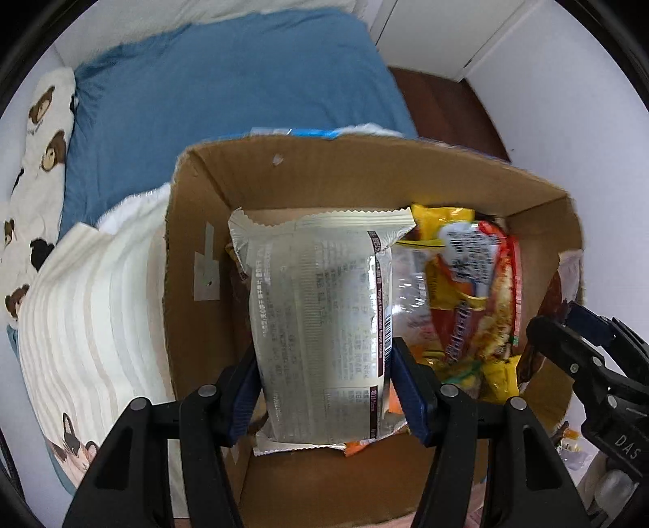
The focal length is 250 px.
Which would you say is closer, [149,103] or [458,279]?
[458,279]

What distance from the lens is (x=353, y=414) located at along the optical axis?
0.094 metres

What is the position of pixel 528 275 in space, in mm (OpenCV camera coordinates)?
(236, 2, 226)

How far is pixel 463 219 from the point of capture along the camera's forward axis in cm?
22.8

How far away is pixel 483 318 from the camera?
209 mm

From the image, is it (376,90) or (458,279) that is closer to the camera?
(458,279)

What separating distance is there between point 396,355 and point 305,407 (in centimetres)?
4.4

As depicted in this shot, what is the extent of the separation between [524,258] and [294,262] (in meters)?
0.285

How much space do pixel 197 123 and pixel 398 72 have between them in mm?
1597

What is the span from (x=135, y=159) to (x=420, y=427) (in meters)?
0.882

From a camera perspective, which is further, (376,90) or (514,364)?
(376,90)

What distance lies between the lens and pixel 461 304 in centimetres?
20.9

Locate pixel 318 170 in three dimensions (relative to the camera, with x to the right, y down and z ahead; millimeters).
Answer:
(-8, -72, 163)

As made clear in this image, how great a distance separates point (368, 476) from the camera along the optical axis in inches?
6.57

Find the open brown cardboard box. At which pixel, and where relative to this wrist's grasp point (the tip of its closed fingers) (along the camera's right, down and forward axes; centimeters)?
[365, 174], offset (2.6, -10.8, 4.2)

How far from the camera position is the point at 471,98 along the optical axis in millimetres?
1402

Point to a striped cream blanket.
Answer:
[93,308]

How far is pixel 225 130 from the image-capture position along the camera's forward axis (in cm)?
61.6

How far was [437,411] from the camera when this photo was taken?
0.069 meters
